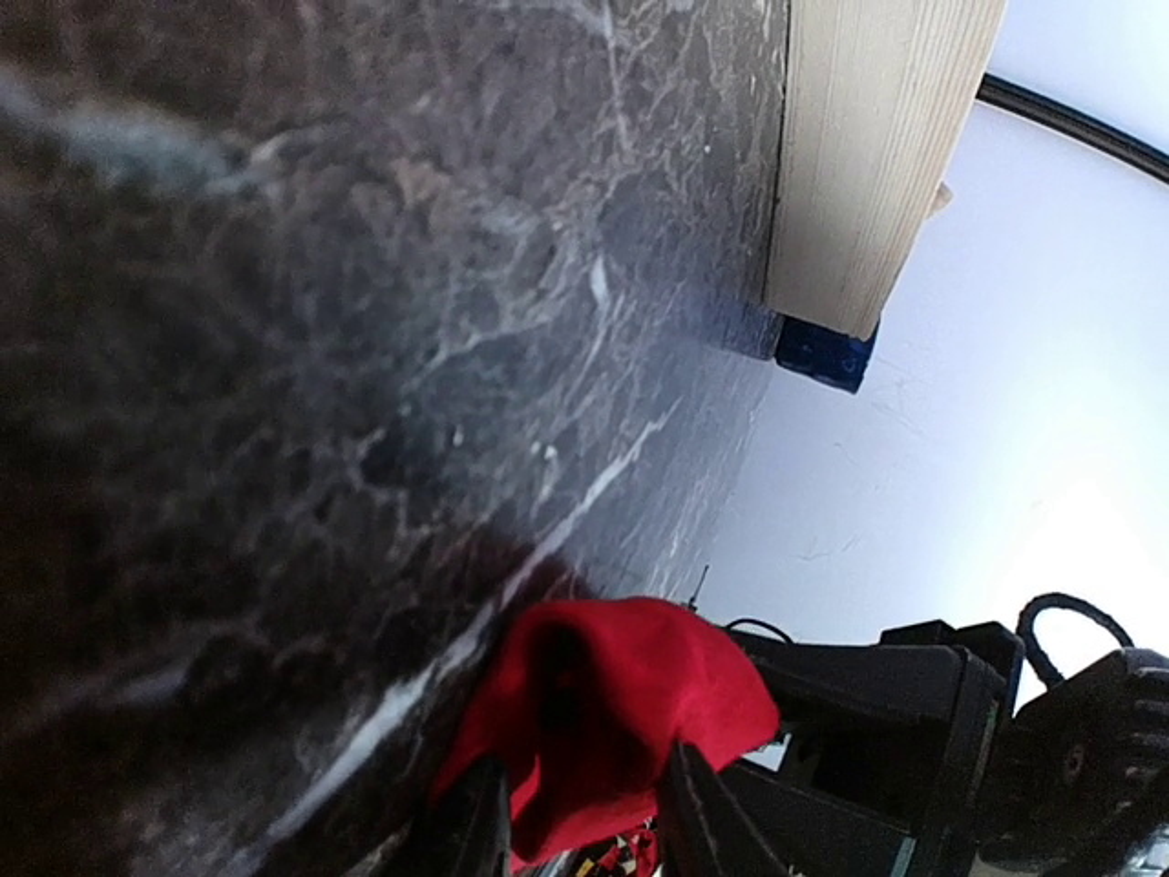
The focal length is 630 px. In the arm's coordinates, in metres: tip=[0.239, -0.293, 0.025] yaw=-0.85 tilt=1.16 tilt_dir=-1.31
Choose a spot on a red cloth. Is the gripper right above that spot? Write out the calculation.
Red cloth: at (594, 686)
Where the gripper would land: (582, 768)
Gap right in the picture ≈ 0.009 m
Gap up in the picture ≈ 0.012 m
Picture right, in the arm's axes = (cos(yaw), sin(yaw)) = (cos(-0.85), sin(-0.85)) = (0.660, -0.751)
Picture up, in the arm's axes = (-sin(yaw), cos(yaw)) = (0.751, 0.660)
Move = gap right · picture right + gap up · picture up = 0.009 · (0.660, -0.751) + 0.012 · (0.751, 0.660) = (0.015, 0.001) m
Target = tip + move = (0.239, -0.293) + (0.015, 0.001) = (0.254, -0.292) m
Length of the move = √(0.015² + 0.001²) = 0.015 m
Lined up (within 0.02 m)? 0.015 < 0.02, so yes
